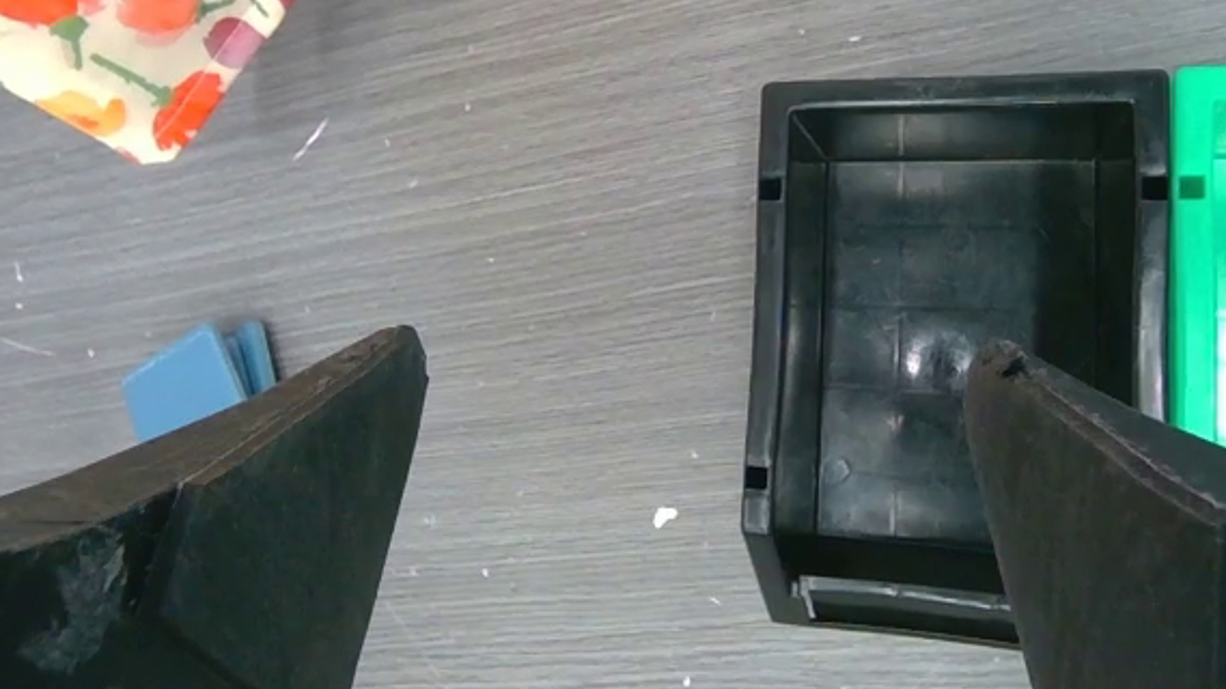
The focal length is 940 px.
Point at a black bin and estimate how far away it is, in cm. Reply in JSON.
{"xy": [964, 194], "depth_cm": 35.1}
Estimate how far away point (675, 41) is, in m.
0.392
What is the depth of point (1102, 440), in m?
0.099
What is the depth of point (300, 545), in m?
0.106
